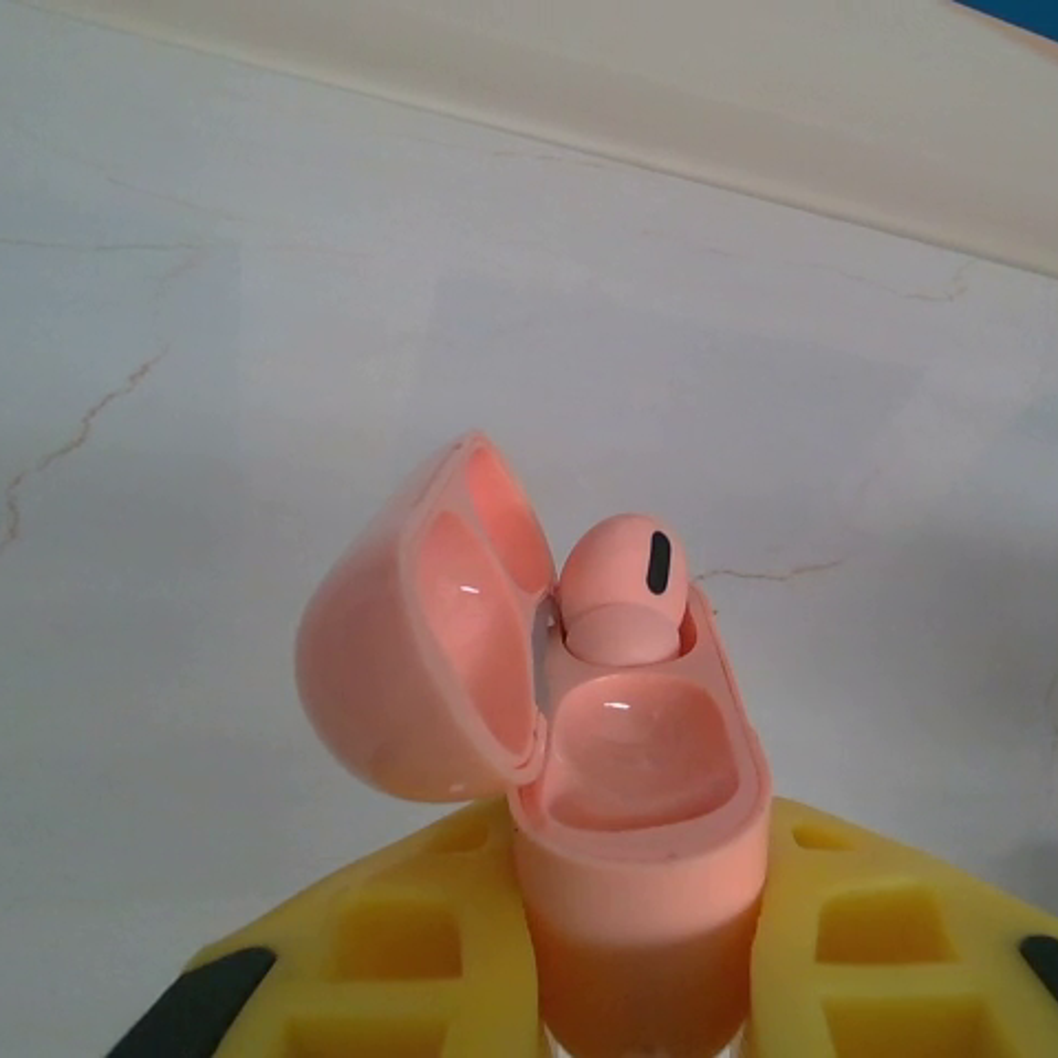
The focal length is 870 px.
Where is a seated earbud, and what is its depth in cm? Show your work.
Pixel: (624, 574)
Edges: (558, 589), (686, 589)
Size in pixels = 686 − 558 = 128 px
True size ≈ 1.4 cm
Distance = focal length × true size ÷ size in pixels = 870 × 1.4 ÷ 128 = 9.5 cm
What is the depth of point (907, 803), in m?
0.30
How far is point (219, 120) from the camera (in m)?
0.40
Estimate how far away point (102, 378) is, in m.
0.29
